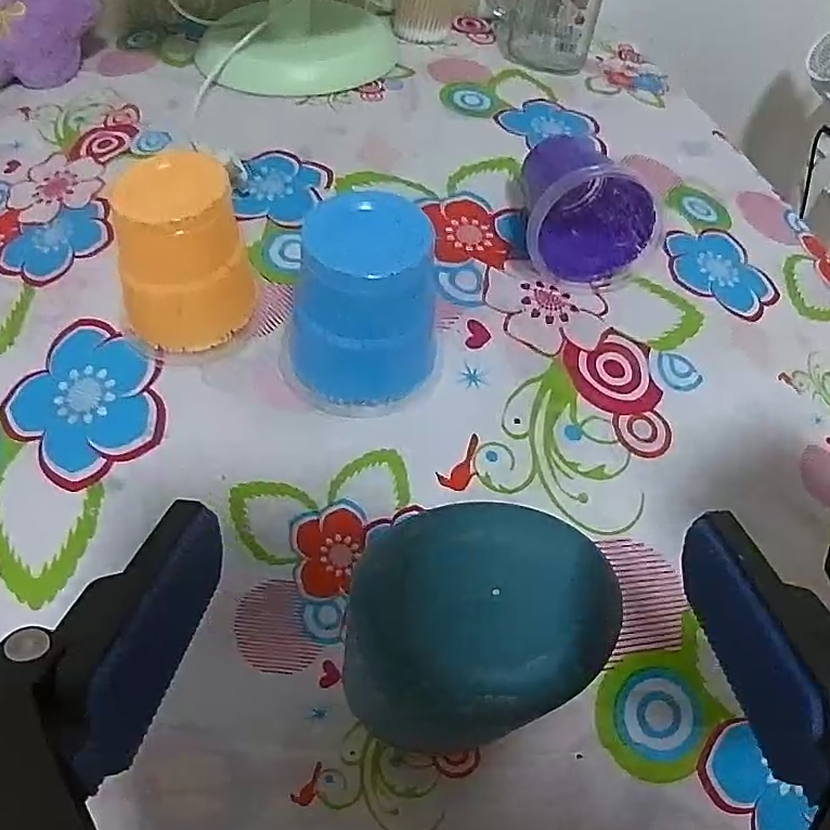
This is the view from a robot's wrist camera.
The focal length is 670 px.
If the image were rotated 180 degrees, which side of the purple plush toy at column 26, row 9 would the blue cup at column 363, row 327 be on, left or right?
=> Left.
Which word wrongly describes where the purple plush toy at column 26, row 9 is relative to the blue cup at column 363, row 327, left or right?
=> Right.
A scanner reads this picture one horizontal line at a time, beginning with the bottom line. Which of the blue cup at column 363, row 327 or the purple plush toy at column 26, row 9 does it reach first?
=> The blue cup.
